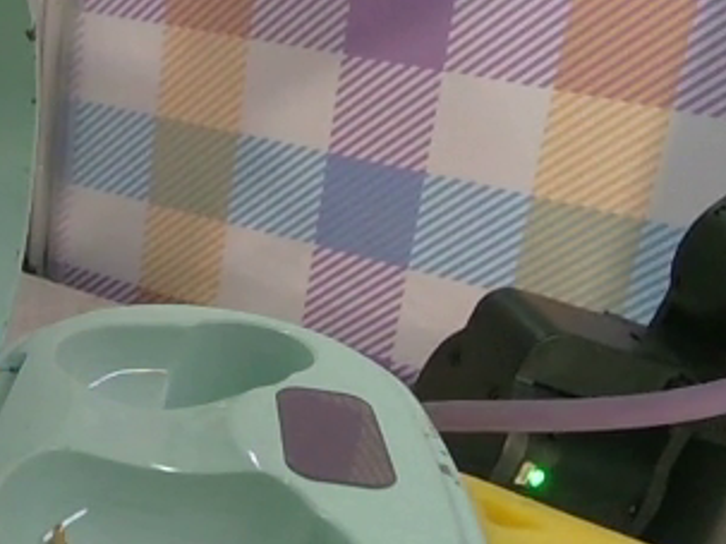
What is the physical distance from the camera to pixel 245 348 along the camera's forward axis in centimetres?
10.7

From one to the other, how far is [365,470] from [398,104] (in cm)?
74.9

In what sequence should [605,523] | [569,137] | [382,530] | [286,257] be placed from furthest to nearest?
[286,257], [569,137], [605,523], [382,530]

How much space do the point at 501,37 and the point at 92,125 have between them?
40.5 cm

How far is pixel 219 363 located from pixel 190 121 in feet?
2.615

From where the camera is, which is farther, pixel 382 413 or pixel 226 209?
pixel 226 209

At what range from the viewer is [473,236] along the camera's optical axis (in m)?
0.830

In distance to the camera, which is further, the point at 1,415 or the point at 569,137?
the point at 569,137

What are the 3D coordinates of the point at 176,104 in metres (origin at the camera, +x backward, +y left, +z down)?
(-0.874, 0.177, -0.159)

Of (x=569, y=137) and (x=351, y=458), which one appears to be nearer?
(x=351, y=458)

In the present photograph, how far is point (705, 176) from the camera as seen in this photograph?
765 millimetres

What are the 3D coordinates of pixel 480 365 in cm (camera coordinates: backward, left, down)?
(-30.3, -3.5, 2.8)

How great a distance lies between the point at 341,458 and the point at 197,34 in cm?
81.3

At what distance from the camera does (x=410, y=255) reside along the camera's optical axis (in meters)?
0.851

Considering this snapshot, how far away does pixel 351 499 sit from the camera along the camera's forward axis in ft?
0.264

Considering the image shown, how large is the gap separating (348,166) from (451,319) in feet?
0.528

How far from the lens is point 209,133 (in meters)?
0.873

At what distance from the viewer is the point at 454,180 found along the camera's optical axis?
821 mm

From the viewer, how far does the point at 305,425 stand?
0.090 m

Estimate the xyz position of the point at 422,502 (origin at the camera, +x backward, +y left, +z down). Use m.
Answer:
(-0.082, -0.005, 0.019)

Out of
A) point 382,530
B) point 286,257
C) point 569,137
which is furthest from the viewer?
point 286,257

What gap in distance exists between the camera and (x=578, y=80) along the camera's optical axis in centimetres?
77.0

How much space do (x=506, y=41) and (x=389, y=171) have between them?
14.7 cm
